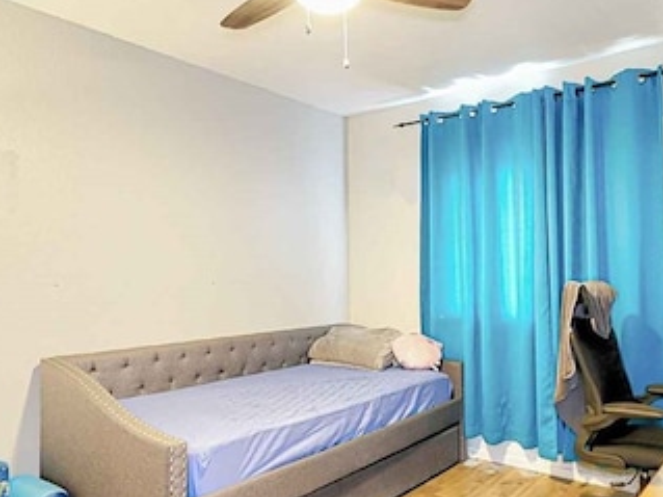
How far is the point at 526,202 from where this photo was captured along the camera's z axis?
3.11 m

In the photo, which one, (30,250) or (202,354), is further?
(202,354)

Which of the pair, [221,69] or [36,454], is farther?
[221,69]

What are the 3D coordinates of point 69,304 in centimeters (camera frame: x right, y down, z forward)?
(-126, 28, 279)

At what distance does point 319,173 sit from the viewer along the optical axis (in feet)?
13.4

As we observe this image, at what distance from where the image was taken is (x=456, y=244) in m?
3.49

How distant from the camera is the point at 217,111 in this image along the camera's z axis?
3.45 m

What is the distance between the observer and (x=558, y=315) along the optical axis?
2909 millimetres

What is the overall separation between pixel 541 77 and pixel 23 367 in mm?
3260

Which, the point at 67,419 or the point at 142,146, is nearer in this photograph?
the point at 67,419

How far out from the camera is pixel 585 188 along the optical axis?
2.85 metres

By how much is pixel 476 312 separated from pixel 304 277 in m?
1.30

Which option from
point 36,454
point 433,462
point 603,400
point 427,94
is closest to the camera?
point 603,400

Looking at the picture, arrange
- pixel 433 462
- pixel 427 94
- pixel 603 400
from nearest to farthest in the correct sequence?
pixel 603 400, pixel 433 462, pixel 427 94

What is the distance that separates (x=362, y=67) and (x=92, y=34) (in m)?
1.45

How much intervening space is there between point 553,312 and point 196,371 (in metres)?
2.14

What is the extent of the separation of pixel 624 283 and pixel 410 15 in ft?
5.99

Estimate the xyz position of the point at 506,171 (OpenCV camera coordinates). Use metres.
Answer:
(1.15, -0.49, 3.25)

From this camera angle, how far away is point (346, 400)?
106 inches

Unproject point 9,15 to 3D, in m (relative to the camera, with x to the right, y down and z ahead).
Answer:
(-1.44, -1.06, 2.67)

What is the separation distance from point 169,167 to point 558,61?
2394mm

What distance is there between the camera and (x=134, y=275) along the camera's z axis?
3028 millimetres

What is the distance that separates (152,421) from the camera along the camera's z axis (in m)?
2.44
